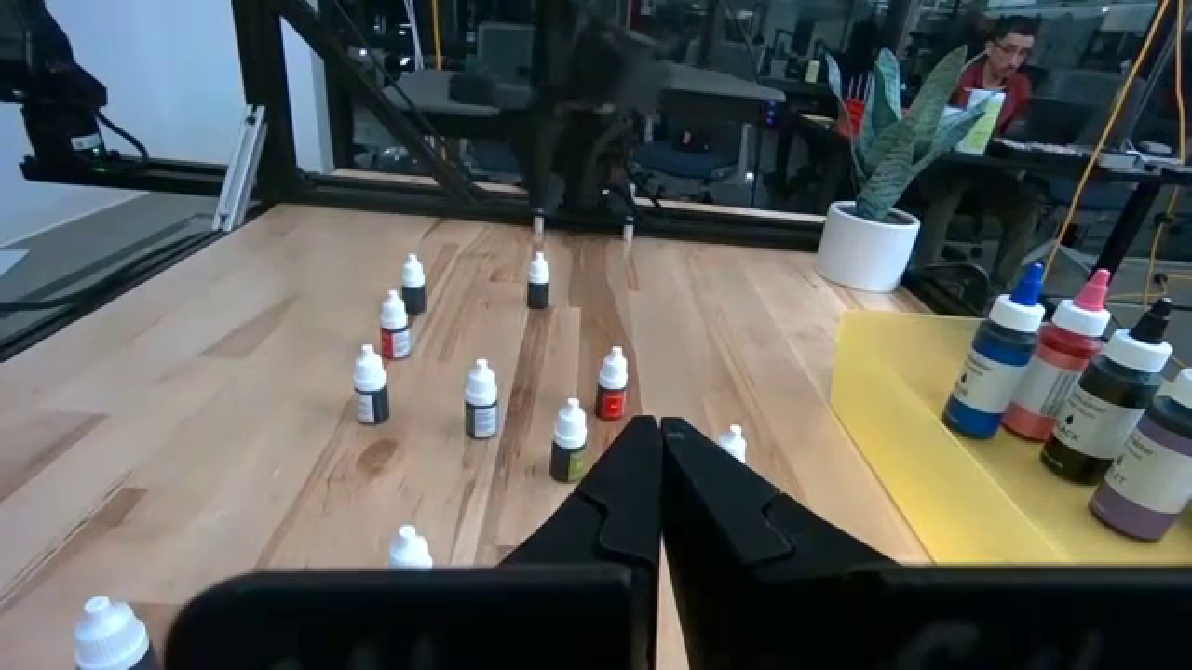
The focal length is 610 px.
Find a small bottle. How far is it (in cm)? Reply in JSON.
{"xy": [1120, 382], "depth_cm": 35.4}
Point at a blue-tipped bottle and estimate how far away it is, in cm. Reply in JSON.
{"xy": [1008, 334], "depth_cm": 39.3}
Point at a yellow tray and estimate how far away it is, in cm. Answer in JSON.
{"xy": [995, 512], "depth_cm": 26.9}
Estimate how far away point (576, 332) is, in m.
0.51
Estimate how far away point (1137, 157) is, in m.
2.21
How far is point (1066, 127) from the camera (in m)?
2.43
